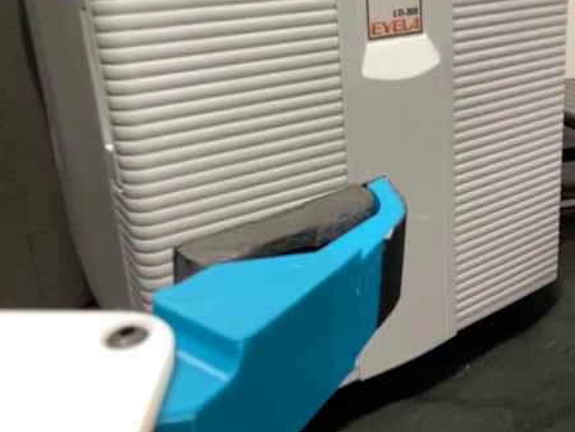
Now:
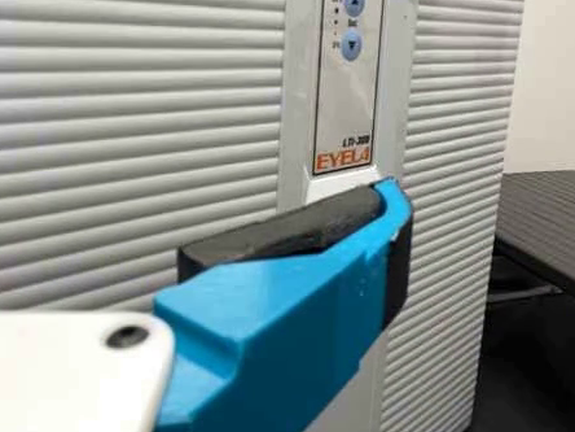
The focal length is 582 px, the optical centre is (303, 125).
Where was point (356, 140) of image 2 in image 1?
[405, 11]
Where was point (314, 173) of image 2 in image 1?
[370, 37]
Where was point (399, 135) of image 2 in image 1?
[446, 6]
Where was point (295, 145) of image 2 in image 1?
[350, 14]
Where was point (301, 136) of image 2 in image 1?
[354, 6]
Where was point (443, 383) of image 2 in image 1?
[520, 235]
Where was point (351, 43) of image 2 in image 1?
out of view
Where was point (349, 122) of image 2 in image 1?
out of view
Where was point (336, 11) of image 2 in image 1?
out of view
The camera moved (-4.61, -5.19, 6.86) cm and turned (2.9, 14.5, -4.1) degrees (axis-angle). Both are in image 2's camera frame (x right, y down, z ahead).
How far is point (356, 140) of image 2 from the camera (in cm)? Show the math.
Match in image 1: (405, 11)
Lens distortion: small
Without the rotation = (405, 11) rotated by (-2.9, -14.5, 4.1) degrees = (263, 45)
Shift in y = 45 − 140 = -95 px
Pixels from centre = 45 − 125 = -80 px
Depth = (focal length × move down − pixels from centre × move ahead) ÷ shift = (582 × (-5.19) − (-80) × 6.86) ÷ (-95) = (-3020.58 − (-548.8)) ÷ (-95) = -2471.78 ÷ (-95) = 26.0 cm
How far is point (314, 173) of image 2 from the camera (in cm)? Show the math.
Match in image 1: (370, 37)
Lens distortion: small
Without the rotation = (370, 37) rotated by (-2.9, -14.5, 4.1) degrees = (227, 67)
Shift in y = 67 − 173 = -106 px
Pixels from centre = 67 − 125 = -58 px
Depth = (focal length × move down − pixels from centre × move ahead) ÷ shift = (582 × (-5.19) − (-58) × 6.86) ÷ (-106) = (-3020.58 − (-397.88)) ÷ (-106) = -2622.7 ÷ (-106) = 24.7 cm
